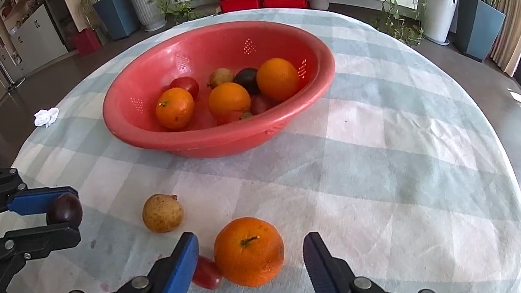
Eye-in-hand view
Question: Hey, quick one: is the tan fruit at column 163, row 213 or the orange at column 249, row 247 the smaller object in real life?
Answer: The tan fruit

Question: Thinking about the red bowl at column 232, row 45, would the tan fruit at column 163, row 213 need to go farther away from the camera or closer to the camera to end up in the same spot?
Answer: Farther

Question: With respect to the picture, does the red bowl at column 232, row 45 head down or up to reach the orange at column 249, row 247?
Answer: Down

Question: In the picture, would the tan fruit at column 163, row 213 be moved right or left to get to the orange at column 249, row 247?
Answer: Right

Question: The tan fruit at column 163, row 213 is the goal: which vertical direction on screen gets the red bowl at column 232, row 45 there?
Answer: Down

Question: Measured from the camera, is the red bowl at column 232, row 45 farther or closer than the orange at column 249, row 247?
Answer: Farther

